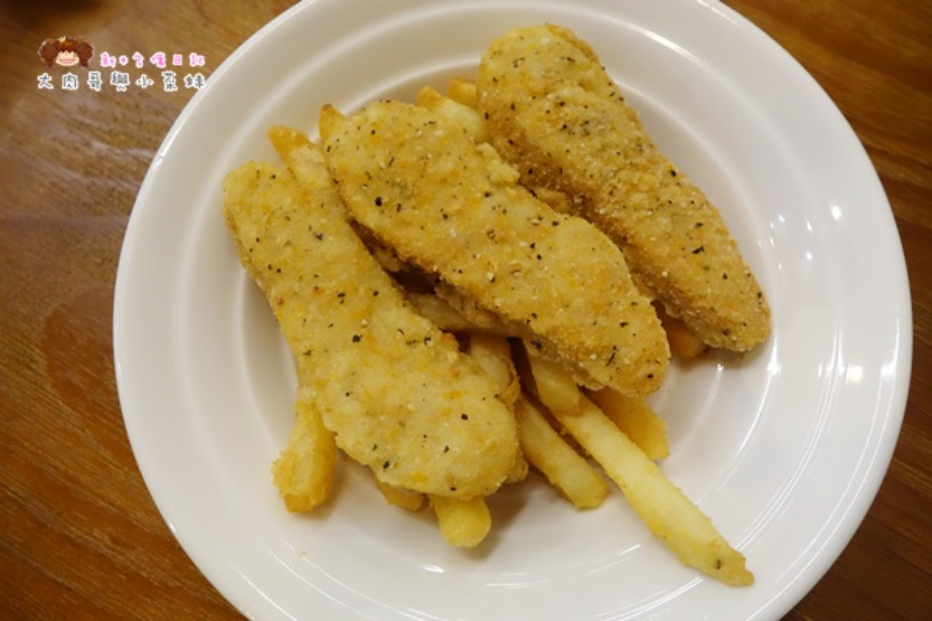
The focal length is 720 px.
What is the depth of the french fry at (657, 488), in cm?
18.6
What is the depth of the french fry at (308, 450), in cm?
20.0
